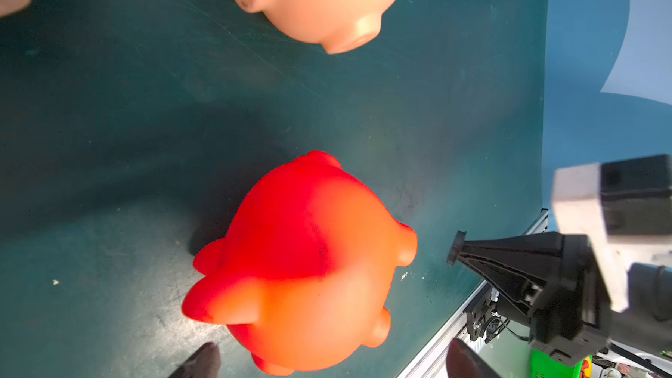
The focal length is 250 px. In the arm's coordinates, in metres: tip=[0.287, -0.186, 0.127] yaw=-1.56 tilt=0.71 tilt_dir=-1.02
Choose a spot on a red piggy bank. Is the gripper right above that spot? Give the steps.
Red piggy bank: at (299, 269)
Spot straight below the gripper: (308, 312)
Offset right in the picture ≈ -0.003 m
Offset up in the picture ≈ 0.018 m
Picture right, in the arm's axes = (cos(yaw), sin(yaw)) = (cos(-1.56), sin(-1.56)) = (0.011, -1.000)
Picture up, in the arm's axes = (-sin(yaw), cos(yaw)) = (1.000, 0.011)
Move = offset right × picture right + offset up × picture up = -0.003 × (0.011, -1.000) + 0.018 × (1.000, 0.011) = (0.018, 0.003) m
New position = tip + move = (0.287, -0.186) + (0.018, 0.003) = (0.305, -0.183) m
Distance to move = √(0.018² + 0.003²) = 0.018 m
Lined up (within 0.02 m)? 0.018 < 0.02, so yes
